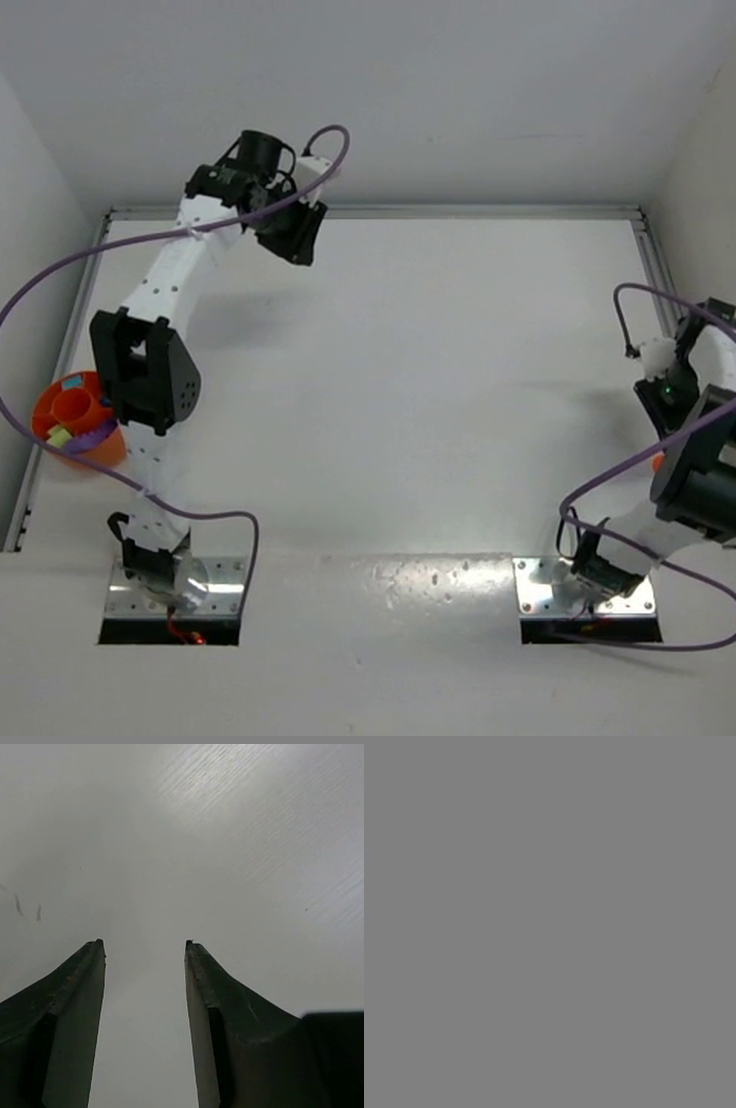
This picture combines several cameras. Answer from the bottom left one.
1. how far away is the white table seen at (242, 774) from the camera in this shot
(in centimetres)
Roughly 30.9 centimetres
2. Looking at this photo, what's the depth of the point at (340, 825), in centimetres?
Roughly 32.8 centimetres
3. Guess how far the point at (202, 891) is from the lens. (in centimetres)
Roughly 33.1 centimetres
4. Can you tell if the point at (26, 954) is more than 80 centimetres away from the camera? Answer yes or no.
No
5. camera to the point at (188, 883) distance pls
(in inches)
Roughly 12.9 inches
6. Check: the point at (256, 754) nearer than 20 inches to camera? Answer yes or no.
Yes
